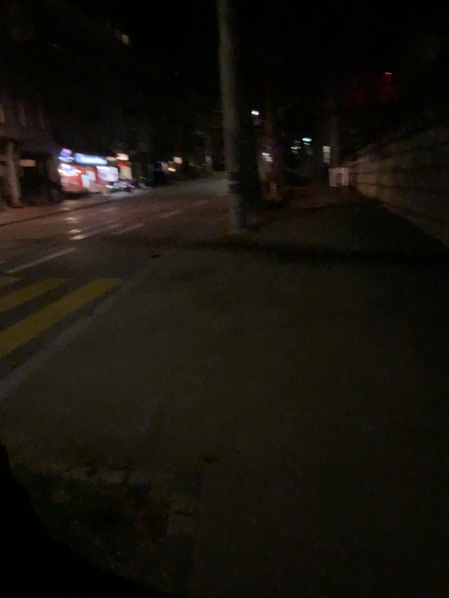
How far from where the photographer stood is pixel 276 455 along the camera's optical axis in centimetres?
268

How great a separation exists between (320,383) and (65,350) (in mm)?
2658

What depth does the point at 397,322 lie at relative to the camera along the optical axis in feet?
15.5

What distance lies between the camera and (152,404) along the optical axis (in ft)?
11.4

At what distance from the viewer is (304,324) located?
16.3 feet

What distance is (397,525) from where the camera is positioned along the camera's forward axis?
81.0 inches

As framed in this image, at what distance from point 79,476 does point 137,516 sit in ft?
1.46

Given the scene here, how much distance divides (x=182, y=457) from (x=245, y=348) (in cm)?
183

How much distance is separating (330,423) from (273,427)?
13.1 inches

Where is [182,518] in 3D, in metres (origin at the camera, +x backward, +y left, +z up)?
(-2.24, 0.18, -1.01)

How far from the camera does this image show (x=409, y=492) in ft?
7.41

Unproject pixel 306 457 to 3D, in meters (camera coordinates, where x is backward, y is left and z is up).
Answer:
(-2.63, -0.44, -0.87)

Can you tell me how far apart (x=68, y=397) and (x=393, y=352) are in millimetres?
2577

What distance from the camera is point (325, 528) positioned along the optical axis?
2.08 m

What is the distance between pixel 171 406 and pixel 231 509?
1.22 m

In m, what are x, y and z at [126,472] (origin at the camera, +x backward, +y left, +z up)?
(-2.61, 0.51, -0.94)

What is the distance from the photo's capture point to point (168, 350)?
457 centimetres

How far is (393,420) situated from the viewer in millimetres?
2906
